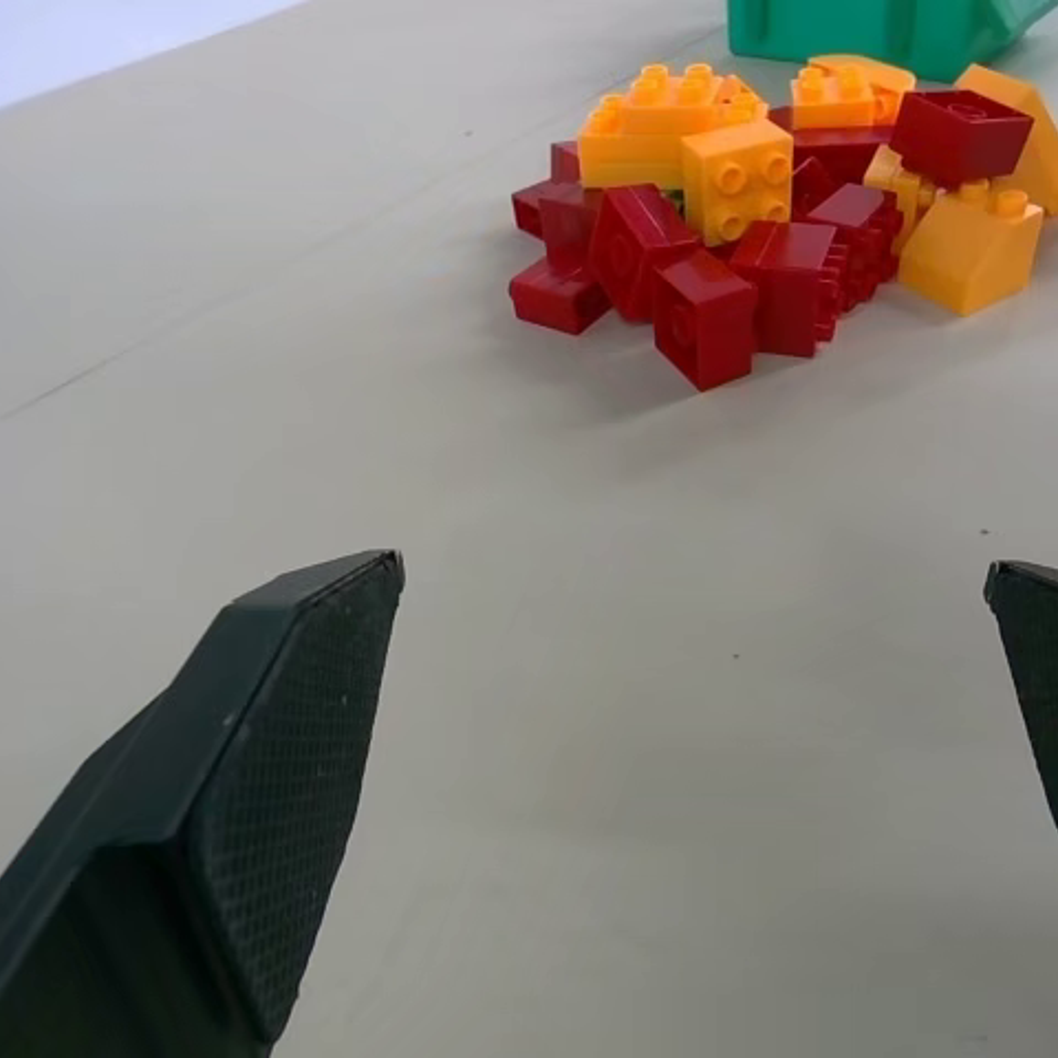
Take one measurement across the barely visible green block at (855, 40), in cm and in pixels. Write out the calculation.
True size ≈ 14.6 cm
Opposite edges: (730, 40), (1012, 40)
Apparent size = 1012 - 730 = 282 px
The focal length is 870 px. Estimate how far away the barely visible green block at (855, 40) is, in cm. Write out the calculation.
Depth = focal length · true size / apparent size = 870 · 14.6 / 282 = 45.0 cm
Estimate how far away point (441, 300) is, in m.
0.297
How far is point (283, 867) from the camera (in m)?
0.069
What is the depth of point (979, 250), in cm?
25.2
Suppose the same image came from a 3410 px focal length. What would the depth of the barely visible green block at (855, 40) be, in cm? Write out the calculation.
Depth = focal length · true size / apparent size = 3410 · 14.6 / 282 = 176.5 cm
